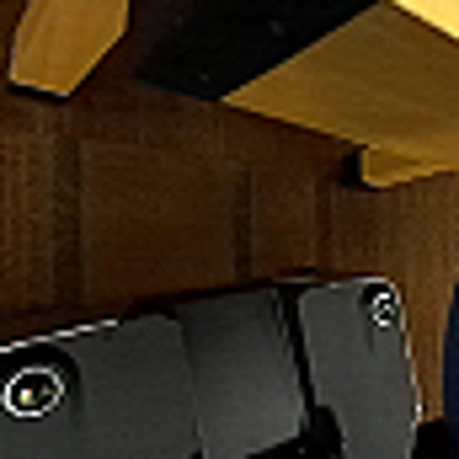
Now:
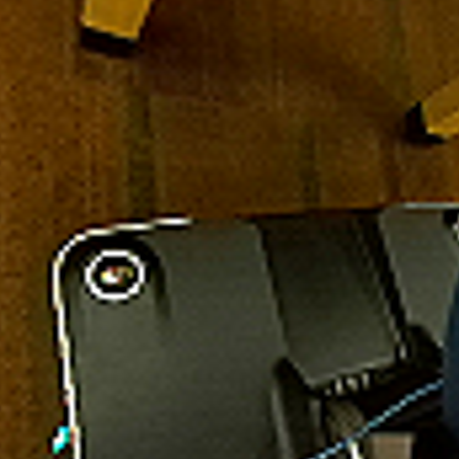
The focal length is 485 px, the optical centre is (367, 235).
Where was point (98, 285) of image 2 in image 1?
[15, 404]
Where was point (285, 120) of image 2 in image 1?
[222, 165]
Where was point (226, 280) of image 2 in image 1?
[145, 383]
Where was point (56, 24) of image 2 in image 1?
out of view
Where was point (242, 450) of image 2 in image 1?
out of view
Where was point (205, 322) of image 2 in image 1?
[121, 427]
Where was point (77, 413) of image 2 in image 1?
out of view
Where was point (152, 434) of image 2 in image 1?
out of view
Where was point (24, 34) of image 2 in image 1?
out of view
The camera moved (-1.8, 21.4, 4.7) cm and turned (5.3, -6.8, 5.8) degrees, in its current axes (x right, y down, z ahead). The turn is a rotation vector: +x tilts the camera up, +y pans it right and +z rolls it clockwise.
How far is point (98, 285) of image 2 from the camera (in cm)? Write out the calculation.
Match in image 1: (15, 404)
Lens distortion: small
Without the rotation = (15, 404) rotated by (-5.3, 6.8, -5.8) degrees = (105, 473)
Shift in y = 473 - 285 = 188 px
Pixels from centre = 473 - 235 = 238 px
Depth = (focal length × move down - pixels from centre × move ahead) / shift = (485 × 21.4 - 238 × 4.7) / 188 = (10379 - 1118.6) / 188 = 9260.4 / 188 = 49.3 cm
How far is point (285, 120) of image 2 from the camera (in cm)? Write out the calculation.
Match in image 1: (222, 165)
Lens distortion: small
Without the rotation = (222, 165) rotated by (-5.3, 6.8, -5.8) degrees = (280, 223)
Shift in y = 223 - 120 = 103 px
Pixels from centre = 223 - 235 = -12 px
Depth = (focal length × move down - pixels from centre × move ahead) / shift = (485 × 21.4 - (-12) × 4.7) / 103 = (10379 - (-56.4)) / 103 = 10435.4 / 103 = 101.3 cm
